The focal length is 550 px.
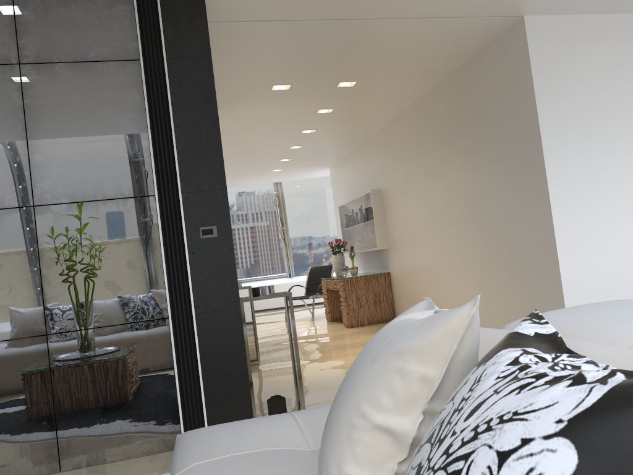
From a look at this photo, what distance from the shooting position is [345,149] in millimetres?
9428

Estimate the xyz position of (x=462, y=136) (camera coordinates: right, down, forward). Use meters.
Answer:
(1.56, -1.08, 5.86)

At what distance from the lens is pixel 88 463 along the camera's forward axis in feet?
10.7

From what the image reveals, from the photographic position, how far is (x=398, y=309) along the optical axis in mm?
8252

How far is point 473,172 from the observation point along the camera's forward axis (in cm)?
571

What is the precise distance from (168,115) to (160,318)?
1295 millimetres

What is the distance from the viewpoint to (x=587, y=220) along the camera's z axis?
464 cm

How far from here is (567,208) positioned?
4.60 metres

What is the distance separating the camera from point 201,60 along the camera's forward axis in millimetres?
3594

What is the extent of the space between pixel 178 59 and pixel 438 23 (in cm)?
226

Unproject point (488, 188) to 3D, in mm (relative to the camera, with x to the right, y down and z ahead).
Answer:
(1717, -490, 5466)

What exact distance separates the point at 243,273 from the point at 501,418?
13369 mm

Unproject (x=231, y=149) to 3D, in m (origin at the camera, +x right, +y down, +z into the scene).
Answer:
(-1.30, -1.34, 8.38)

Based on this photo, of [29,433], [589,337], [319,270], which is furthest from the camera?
[319,270]

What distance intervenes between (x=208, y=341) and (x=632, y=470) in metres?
3.17

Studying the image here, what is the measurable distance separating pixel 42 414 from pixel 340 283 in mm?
5485

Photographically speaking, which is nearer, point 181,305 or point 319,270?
point 181,305

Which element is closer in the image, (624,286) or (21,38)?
(21,38)

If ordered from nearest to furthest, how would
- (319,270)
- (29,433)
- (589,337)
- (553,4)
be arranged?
(589,337) → (29,433) → (553,4) → (319,270)

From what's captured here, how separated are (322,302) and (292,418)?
11847 millimetres

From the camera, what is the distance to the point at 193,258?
3492 millimetres

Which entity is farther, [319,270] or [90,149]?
[319,270]

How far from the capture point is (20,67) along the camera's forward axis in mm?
3344
